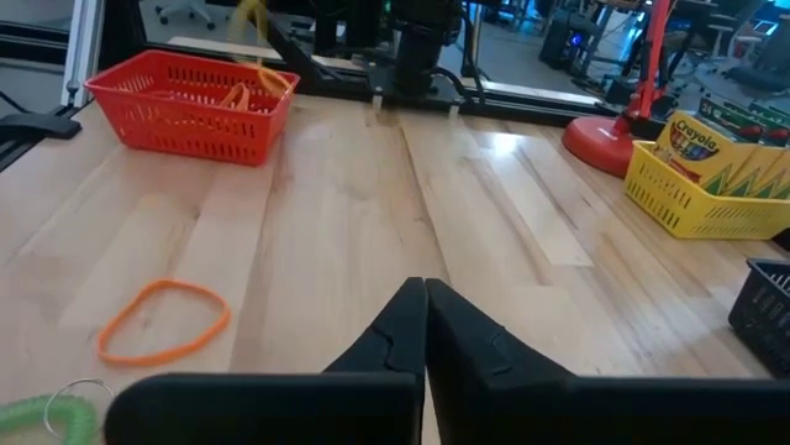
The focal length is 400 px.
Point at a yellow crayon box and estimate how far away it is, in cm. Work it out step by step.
Location: (704, 153)
Edges: (664, 128), (736, 171)
Span in the image = √((736 − 664)² + (171 − 128)²) = 84 px
True span ≈ 7.6 cm
Distance from the camera = focal length × true span ÷ span in the image = 400 × 7.6 ÷ 84 = 36.2 cm
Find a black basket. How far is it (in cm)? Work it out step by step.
Location: (760, 309)
Edges: (759, 260), (759, 357)
Span in the image = 357 − 260 = 97 px
True span ≈ 6.8 cm
Distance from the camera = focal length × true span ÷ span in the image = 400 × 6.8 ÷ 97 = 28.0 cm
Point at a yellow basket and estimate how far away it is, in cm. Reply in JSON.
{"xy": [695, 214], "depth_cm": 36.7}
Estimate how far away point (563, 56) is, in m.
3.81
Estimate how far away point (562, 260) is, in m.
0.33
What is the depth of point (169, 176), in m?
0.33
